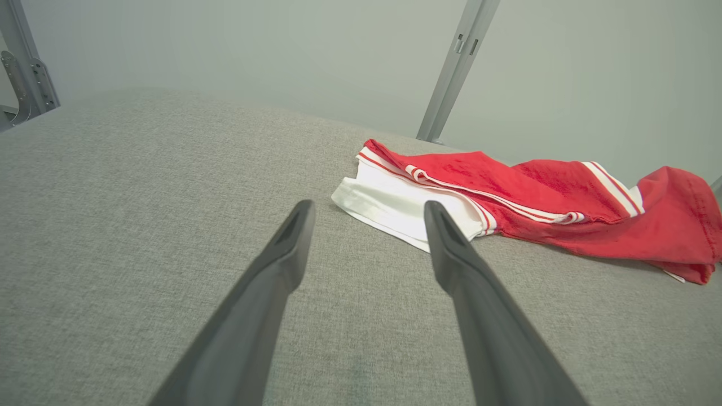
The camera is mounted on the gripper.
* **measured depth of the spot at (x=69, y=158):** 22.8 cm
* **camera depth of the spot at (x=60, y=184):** 20.3 cm
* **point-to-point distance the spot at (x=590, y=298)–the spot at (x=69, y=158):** 47.0 cm
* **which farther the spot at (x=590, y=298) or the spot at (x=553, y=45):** the spot at (x=553, y=45)
